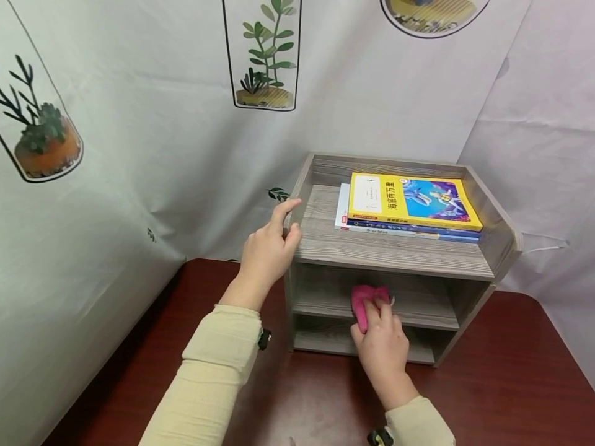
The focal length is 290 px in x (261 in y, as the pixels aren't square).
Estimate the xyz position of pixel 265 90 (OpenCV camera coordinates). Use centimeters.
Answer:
(-5.5, -25.6, 50.6)

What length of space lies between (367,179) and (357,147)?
7.4 centimetres

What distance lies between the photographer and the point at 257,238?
15.39 inches

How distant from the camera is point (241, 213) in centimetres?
71.6

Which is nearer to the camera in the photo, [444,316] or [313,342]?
[444,316]

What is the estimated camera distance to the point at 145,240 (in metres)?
0.58

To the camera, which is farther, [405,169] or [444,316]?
[405,169]

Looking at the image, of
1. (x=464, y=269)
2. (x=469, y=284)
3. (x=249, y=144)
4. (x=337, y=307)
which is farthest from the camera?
(x=249, y=144)

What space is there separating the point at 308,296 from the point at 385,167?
324 mm

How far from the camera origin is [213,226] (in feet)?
2.48

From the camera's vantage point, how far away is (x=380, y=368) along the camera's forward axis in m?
0.39

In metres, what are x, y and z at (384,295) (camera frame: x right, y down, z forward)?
(0.158, 0.144, 0.500)

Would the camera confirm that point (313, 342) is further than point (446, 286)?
Yes

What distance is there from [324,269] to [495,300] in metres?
0.50

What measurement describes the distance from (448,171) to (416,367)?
46.3 centimetres

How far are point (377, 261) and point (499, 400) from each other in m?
0.42

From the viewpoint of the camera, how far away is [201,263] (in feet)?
2.74

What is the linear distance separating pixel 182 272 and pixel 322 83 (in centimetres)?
64.6

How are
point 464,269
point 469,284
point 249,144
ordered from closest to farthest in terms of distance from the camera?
1. point 464,269
2. point 469,284
3. point 249,144

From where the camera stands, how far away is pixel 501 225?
383 millimetres

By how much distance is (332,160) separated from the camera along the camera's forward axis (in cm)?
58.3

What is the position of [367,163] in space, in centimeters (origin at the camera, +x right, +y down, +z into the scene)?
(14.4, -13.6, 57.3)

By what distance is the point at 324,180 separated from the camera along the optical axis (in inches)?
23.86
